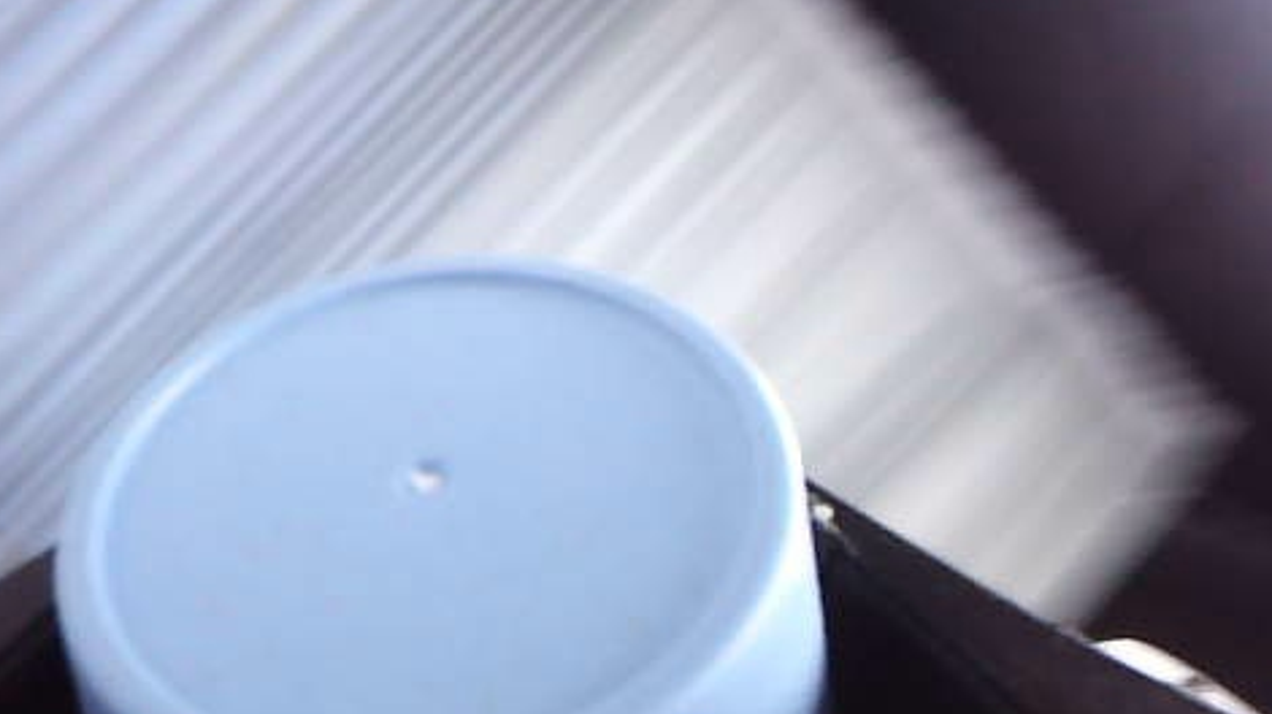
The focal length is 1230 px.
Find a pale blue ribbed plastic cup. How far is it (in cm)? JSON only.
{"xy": [439, 607], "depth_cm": 8.6}
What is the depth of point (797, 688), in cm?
8.8
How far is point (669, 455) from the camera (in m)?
0.094
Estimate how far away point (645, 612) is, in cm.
8.4
